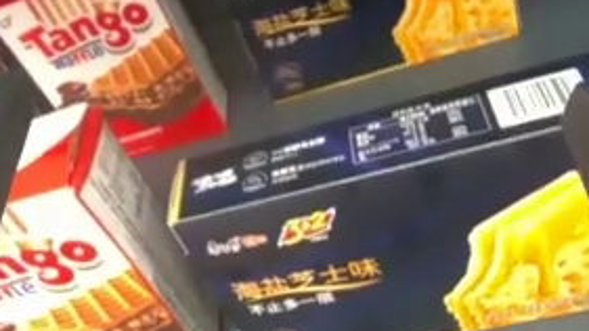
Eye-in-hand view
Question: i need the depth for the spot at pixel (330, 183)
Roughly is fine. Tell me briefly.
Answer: Roughly 24 cm.

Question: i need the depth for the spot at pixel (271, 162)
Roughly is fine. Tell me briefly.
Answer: Roughly 25 cm.

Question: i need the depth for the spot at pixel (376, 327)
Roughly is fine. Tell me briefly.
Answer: Roughly 29 cm.

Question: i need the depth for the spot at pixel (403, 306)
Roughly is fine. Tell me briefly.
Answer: Roughly 28 cm.

